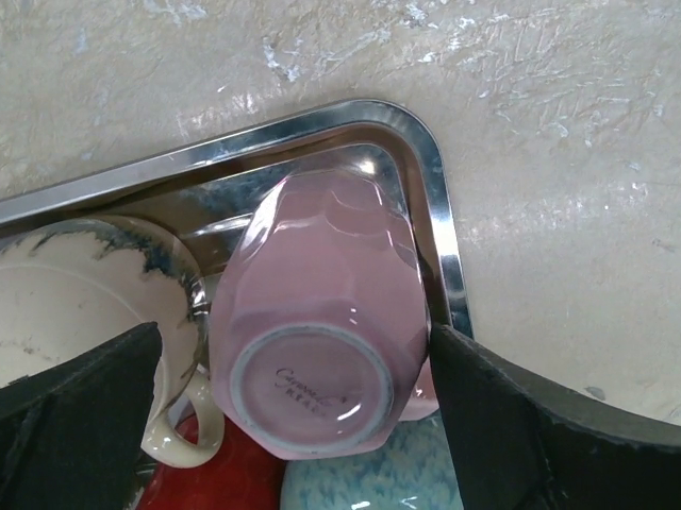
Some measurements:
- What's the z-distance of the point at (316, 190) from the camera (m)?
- 0.180 meters
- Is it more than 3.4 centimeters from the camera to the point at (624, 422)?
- yes
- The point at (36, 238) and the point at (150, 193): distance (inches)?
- 2.4 inches
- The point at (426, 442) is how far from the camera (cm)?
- 20.7 centimeters
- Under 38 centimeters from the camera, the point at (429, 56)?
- yes
